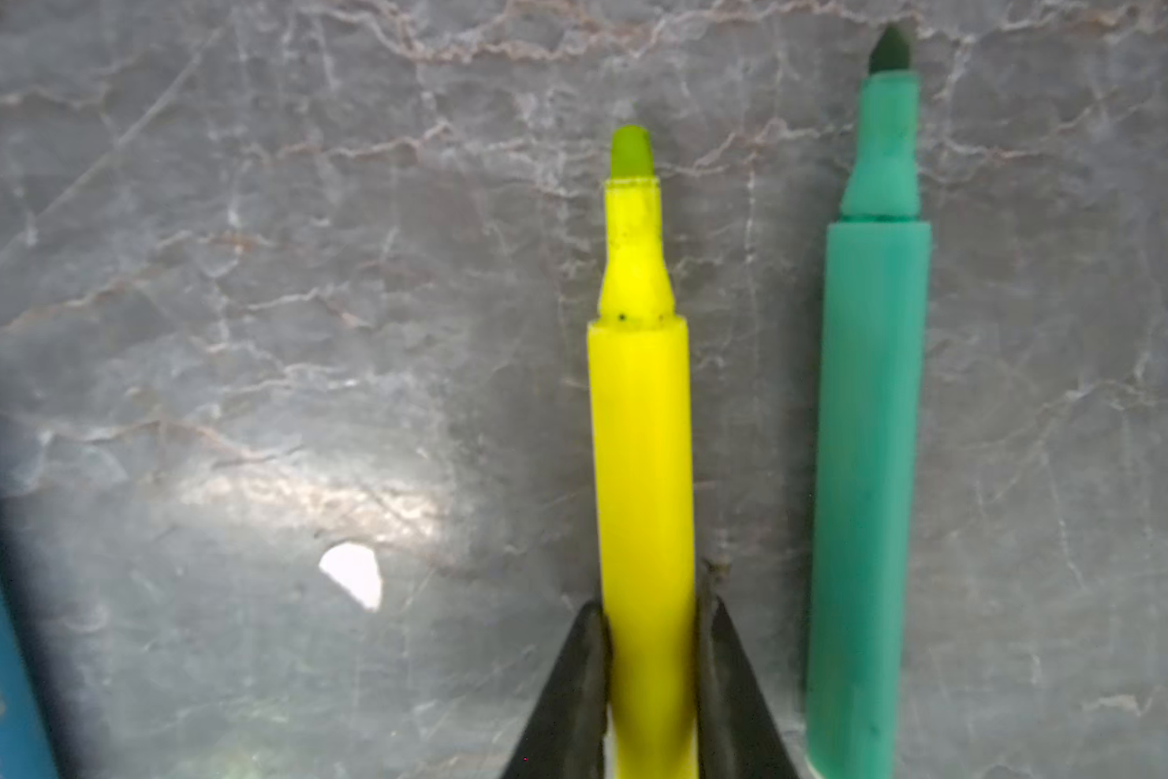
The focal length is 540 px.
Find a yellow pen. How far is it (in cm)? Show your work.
Location: (637, 336)
Endpoints: (596, 473), (691, 471)
Size in pixels = sqrt((691 - 596)^2 + (473 - 471)^2) = 95 px
True size: about 1.4 cm
Distance from the camera = focal length * true size / size in pixels = 540 * 1.4 / 95 = 8.0 cm
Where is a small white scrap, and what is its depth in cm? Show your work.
Location: (348, 563)
Endpoints: (332, 548), (382, 591)
Size in pixels = sqrt((382 - 332)^2 + (591 - 548)^2) = 66 px
True size: about 1.1 cm
Distance from the camera = focal length * true size / size in pixels = 540 * 1.1 / 66 = 9.0 cm
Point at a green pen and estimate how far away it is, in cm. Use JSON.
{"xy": [878, 237], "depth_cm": 7.7}
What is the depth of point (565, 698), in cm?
7.0
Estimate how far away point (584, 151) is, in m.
0.082
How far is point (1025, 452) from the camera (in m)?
0.100
